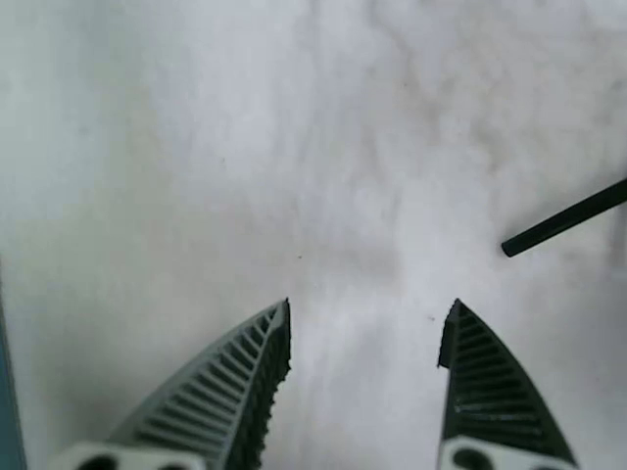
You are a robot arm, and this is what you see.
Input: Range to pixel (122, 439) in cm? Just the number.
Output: 8
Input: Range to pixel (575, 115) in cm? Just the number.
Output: 12
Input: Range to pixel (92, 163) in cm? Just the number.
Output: 15
